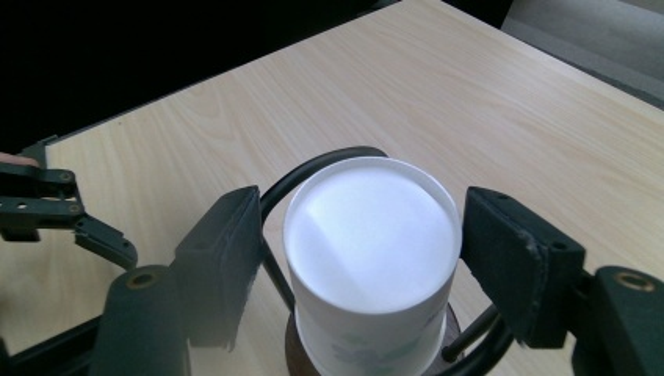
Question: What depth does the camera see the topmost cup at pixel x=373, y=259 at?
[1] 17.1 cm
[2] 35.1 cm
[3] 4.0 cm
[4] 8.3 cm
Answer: 4

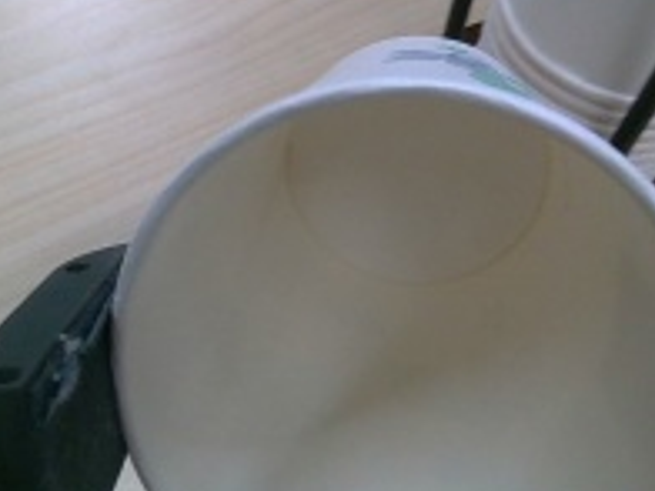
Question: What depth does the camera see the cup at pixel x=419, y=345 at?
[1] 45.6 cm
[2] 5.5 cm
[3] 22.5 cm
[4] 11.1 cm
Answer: 4

